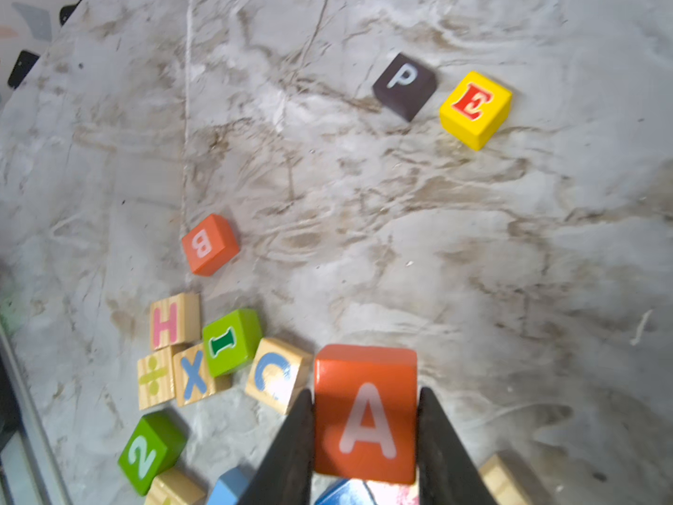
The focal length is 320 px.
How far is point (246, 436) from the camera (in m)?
0.191
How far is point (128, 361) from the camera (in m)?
0.232
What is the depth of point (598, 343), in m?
0.148
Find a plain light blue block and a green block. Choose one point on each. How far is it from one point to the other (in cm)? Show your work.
Plain light blue block: at (233, 482), depth ≈ 17.6 cm
Green block: at (151, 453), depth ≈ 19.1 cm
Gap across the image ≈ 5.6 cm
Depth gap = 19.1 − 17.6 = 1.5 cm
Total distance = √(gap across the image² + depth gap²) = √(5.6² + 1.5²) = 5.8 cm
